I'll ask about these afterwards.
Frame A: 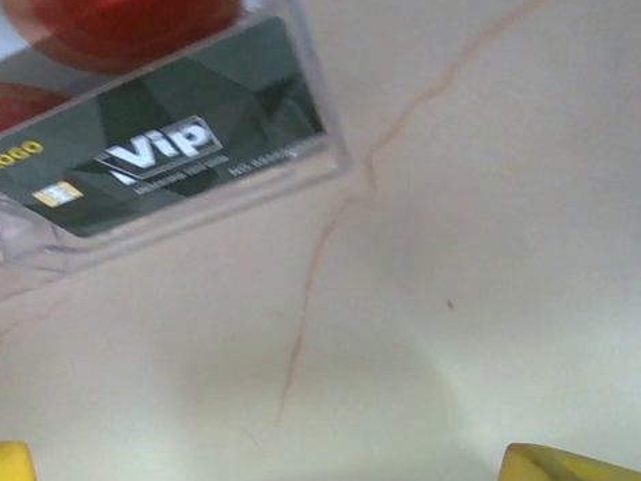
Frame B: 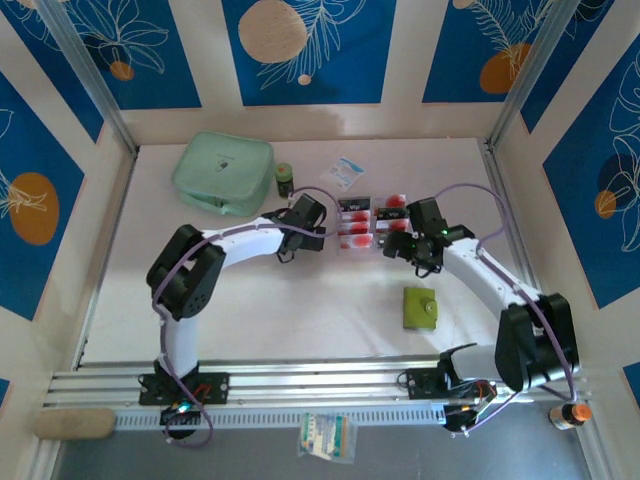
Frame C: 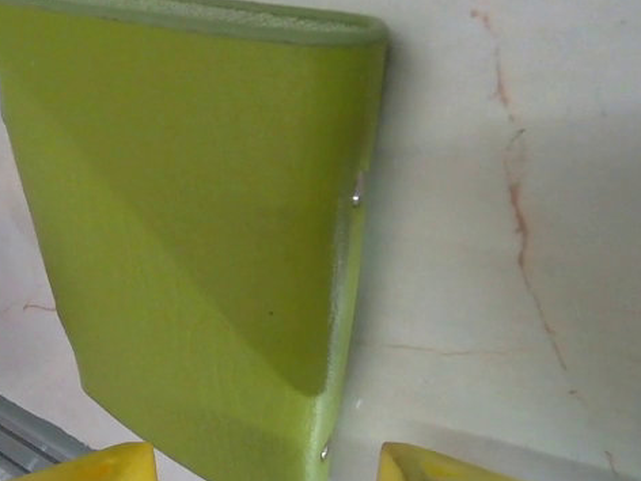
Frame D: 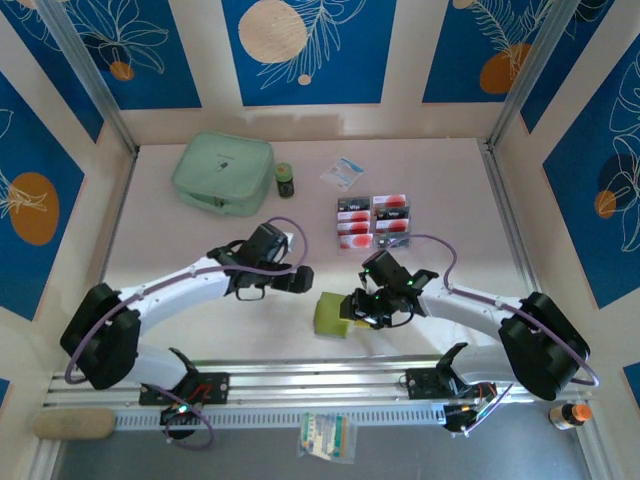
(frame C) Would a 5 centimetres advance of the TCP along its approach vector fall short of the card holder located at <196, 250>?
no
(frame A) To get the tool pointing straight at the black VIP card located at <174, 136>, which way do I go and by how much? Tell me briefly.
Jog 2.4 centimetres left and 4.3 centimetres up.
